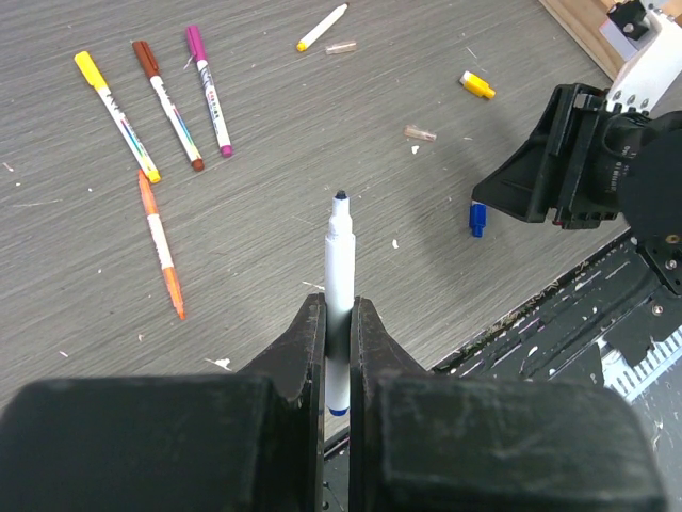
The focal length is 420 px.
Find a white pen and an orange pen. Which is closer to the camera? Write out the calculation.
White pen: pixel (339, 240), depth ≈ 12.3 cm
Orange pen: pixel (147, 197), depth ≈ 35.9 cm
Compare the depths: 12.3 < 35.9
Closer to the camera: white pen
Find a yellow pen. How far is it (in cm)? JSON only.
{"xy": [83, 61], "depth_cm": 37.2}
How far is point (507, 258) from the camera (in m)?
0.424
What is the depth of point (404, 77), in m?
0.452
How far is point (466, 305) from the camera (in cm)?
40.2
